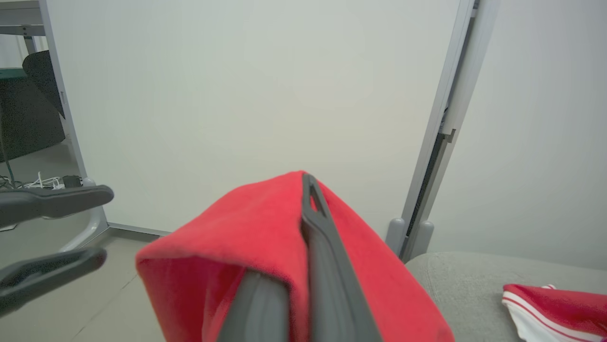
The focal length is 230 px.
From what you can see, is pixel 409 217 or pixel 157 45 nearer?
pixel 157 45

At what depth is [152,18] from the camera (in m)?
0.511

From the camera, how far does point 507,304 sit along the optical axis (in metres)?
0.256

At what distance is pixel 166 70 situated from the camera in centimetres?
55.3

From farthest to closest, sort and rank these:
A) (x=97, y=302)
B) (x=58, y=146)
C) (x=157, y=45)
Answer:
(x=58, y=146), (x=97, y=302), (x=157, y=45)

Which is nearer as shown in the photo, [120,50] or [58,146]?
[120,50]

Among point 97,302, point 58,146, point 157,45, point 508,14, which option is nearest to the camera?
point 508,14

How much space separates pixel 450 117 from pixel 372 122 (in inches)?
6.99

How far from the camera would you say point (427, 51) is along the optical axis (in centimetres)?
47.8

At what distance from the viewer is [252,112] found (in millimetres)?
571

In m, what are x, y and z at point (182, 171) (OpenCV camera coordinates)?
(-0.340, 0.004, 0.660)

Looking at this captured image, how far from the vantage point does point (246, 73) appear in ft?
1.761

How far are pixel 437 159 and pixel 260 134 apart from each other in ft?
1.466

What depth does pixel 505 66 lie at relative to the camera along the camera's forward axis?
1.532 ft

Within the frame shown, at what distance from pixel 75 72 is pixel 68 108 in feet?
0.370

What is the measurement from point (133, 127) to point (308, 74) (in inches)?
19.41

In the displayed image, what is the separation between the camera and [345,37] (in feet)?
1.595

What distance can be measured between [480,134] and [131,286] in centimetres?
100.5

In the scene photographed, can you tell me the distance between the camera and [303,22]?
48.4 centimetres

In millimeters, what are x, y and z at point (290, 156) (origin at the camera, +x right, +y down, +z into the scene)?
(-29, -36, 606)

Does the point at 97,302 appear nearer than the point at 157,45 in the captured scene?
No

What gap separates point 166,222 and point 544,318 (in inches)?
34.18

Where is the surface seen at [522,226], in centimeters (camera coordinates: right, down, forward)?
(60.3, 15.2, 60.4)
